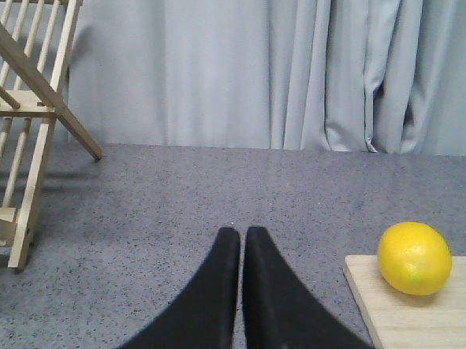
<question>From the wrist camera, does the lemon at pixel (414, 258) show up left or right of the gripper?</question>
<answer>Right</answer>
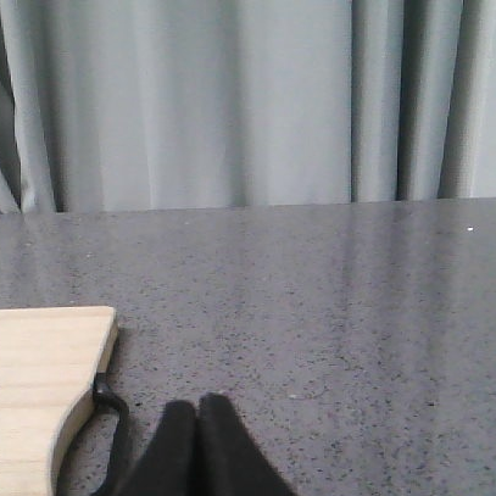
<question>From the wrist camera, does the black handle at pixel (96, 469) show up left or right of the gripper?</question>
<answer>Left</answer>
